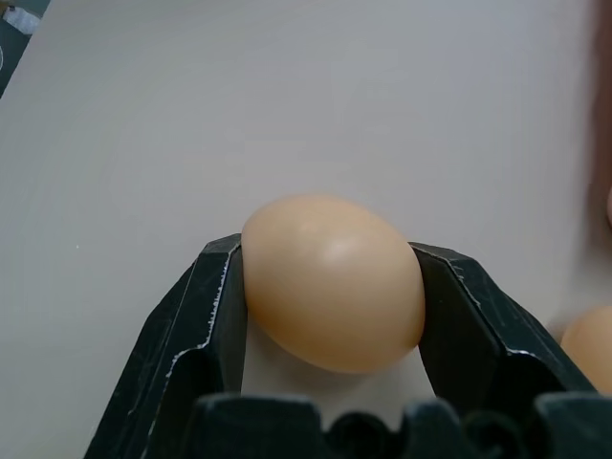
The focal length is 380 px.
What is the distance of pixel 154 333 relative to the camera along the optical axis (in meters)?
0.062

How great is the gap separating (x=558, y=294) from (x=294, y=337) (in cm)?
9.3

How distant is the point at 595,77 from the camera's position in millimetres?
170

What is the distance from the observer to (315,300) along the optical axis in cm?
7.6

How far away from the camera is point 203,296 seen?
0.219 ft

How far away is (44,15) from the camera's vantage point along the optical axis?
4.86 inches

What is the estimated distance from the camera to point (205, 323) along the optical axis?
0.062 metres

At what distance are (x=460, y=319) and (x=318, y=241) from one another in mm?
31

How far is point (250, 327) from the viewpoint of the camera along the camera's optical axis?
0.304 ft

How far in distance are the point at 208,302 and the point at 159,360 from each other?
12 mm

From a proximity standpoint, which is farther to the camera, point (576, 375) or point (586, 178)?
point (586, 178)

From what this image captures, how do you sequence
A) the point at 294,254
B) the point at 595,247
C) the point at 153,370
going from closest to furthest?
the point at 153,370, the point at 294,254, the point at 595,247

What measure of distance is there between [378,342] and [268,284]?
0.026 meters

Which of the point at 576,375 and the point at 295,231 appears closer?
the point at 576,375

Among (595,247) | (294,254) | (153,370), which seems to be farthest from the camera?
(595,247)

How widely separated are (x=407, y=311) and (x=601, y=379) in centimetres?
5.4

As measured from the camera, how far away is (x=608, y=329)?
0.094 meters

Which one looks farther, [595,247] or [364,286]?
[595,247]

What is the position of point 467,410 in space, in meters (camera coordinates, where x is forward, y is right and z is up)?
(0.068, 0.030, -0.033)

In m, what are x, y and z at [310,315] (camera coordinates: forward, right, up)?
(0.076, 0.002, -0.018)

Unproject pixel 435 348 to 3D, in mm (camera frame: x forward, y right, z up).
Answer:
(79, 28, -25)

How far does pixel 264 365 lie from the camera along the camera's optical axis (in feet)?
0.296
